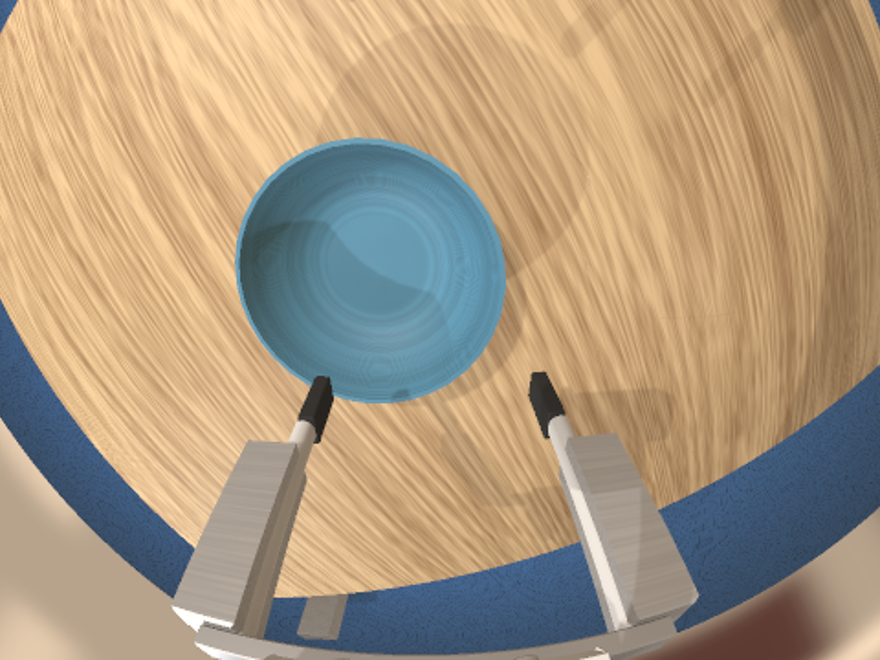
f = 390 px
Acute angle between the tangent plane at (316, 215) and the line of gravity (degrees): 54°
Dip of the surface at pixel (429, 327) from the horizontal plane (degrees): 40°
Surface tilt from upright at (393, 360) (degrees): 41°
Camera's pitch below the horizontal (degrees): 65°
